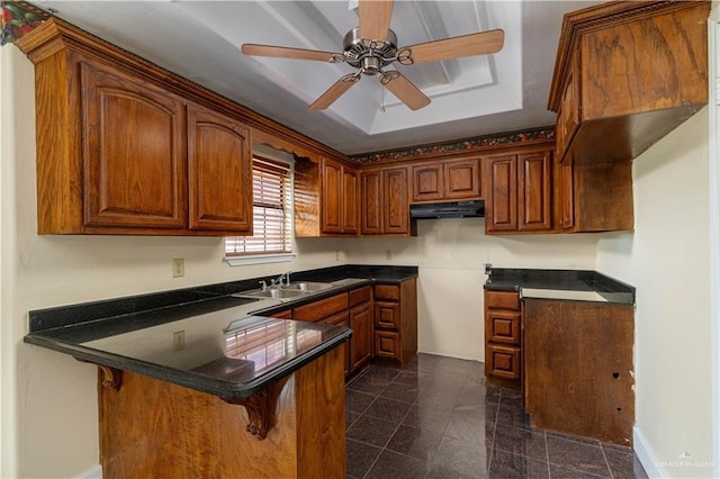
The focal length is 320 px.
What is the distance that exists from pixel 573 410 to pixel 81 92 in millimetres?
3331

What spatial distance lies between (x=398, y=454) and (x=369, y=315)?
1.46 metres

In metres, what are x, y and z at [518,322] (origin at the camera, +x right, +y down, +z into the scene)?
(1.39, 0.73, 2.83)

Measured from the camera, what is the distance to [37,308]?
59.0 inches

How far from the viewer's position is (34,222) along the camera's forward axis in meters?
1.50

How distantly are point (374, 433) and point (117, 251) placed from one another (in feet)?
6.54

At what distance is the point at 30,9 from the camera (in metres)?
1.43

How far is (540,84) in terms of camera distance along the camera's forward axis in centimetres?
216

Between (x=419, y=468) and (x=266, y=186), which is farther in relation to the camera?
(x=266, y=186)

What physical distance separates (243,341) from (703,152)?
2.08m

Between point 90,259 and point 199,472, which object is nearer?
point 199,472

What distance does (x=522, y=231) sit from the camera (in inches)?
121

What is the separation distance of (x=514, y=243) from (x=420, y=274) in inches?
42.5

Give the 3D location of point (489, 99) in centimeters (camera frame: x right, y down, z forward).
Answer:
(105, -113, 259)

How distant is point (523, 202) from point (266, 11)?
2618mm

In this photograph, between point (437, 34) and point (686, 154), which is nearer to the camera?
point (686, 154)

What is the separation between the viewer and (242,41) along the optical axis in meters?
1.71

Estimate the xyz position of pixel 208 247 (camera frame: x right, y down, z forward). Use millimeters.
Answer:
(-1122, 63, 2387)

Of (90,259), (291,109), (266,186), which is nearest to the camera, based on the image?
(90,259)

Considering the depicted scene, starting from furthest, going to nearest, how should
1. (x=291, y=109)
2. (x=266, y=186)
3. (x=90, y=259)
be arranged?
(x=266, y=186) > (x=291, y=109) > (x=90, y=259)

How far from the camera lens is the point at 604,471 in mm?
1837

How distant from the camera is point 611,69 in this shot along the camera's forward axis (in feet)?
4.61

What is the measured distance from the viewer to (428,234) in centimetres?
379
